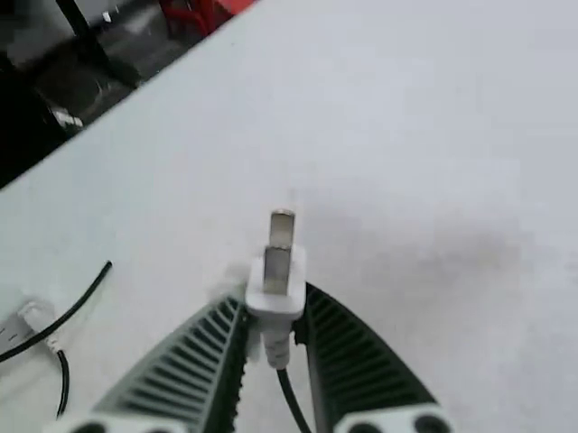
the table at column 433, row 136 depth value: 11.6 inches
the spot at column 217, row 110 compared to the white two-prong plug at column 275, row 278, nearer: The white two-prong plug at column 275, row 278
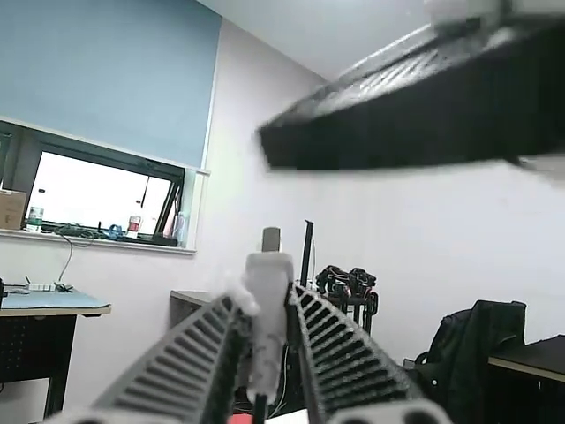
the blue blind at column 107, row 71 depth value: 65.8 inches
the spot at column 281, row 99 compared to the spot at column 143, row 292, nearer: The spot at column 143, row 292
